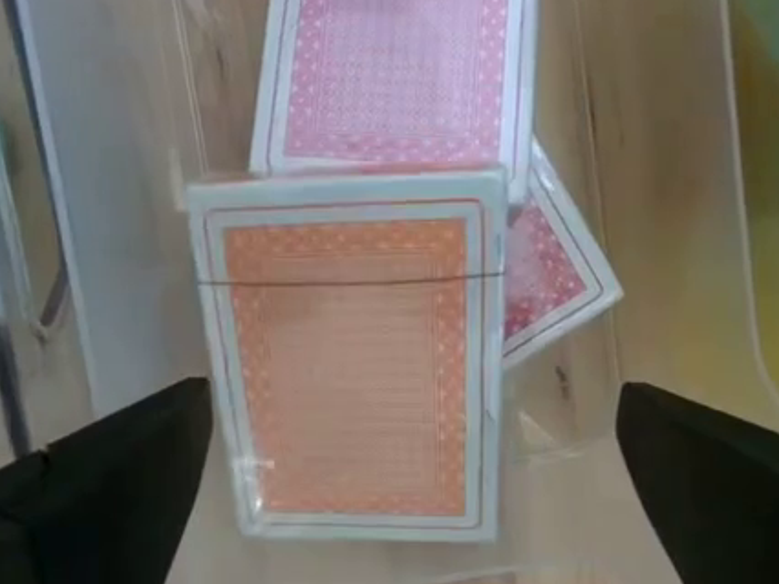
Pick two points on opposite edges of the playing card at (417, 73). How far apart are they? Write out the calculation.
True span: about 6.5 cm
Edges: (264, 59), (532, 84)
Span in the image = sqrt((532 - 264)^2 + (84 - 59)^2) = 269 px
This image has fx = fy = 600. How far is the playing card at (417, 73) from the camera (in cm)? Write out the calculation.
Depth = focal length * true span / span in the image = 600 * 6.5 / 269 = 14.5 cm
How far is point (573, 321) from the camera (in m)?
0.17
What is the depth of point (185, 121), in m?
0.18
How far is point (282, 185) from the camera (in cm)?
12.6
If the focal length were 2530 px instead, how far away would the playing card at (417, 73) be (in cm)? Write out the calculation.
Depth = focal length * true span / span in the image = 2530 * 6.5 / 269 = 61.1 cm
